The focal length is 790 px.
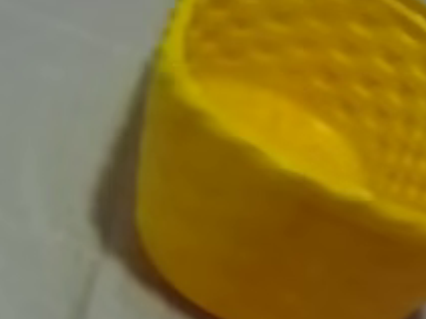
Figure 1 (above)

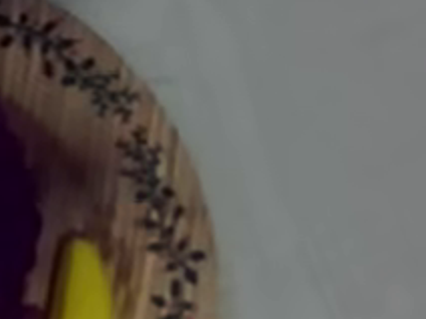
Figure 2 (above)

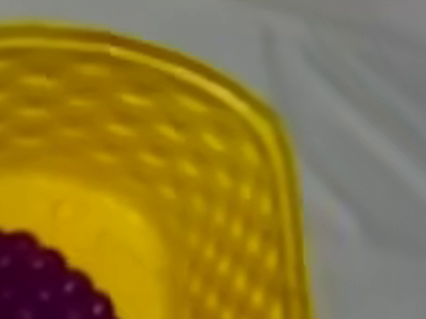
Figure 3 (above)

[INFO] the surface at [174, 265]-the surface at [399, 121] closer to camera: surface at [174, 265]
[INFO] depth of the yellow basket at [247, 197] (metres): 0.379
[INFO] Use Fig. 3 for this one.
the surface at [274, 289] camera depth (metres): 0.337
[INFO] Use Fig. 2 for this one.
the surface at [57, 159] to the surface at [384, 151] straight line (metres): 0.183
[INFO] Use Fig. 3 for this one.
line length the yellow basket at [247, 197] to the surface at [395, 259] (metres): 0.153
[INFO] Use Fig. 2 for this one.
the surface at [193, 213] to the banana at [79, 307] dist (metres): 0.074
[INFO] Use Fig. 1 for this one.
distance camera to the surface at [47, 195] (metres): 0.364
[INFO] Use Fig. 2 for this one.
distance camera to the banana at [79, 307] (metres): 0.318
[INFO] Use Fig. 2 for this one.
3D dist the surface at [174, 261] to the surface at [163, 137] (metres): 0.057
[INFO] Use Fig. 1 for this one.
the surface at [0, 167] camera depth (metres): 0.365
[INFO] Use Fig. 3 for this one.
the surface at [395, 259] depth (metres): 0.487
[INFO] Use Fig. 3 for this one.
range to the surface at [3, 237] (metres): 0.356
